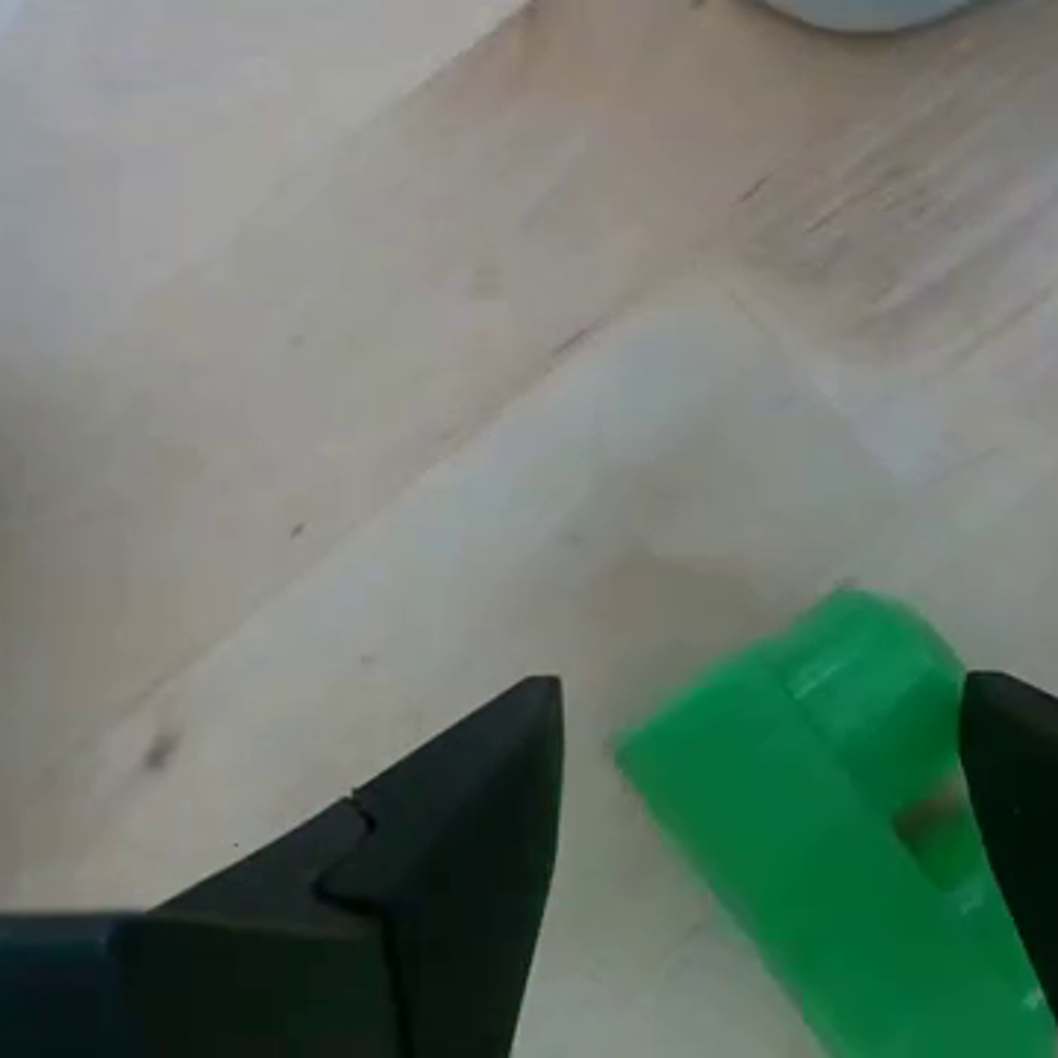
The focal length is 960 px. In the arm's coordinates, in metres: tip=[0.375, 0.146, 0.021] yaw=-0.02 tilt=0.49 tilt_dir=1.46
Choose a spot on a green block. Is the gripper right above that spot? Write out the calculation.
Green block: pixel (824, 824)
Going straight down, the gripper lands at: (750, 703)
Offset right in the image ≈ 0.008 m
Offset up in the image ≈ -0.014 m
Image right, in the arm's axes = (cos(yaw), sin(yaw)) = (cos(-0.02), sin(-0.02)) = (1.000, -0.020)
Image up, in the arm's axes = (-sin(yaw), cos(yaw)) = (0.020, 1.000)
Move = offset right × image right + offset up × image up = 0.008 × (1.000, -0.020) + (-0.014) × (0.020, 1.000) = (0.008, -0.014) m
Goal = tip + move = (0.375, 0.146) + (0.008, -0.014) = (0.383, 0.132) m
Distance to move = √(0.008² + (-0.014)²) = 0.016 m
Lined up (within 0.02 m)? 0.016 < 0.02, so yes
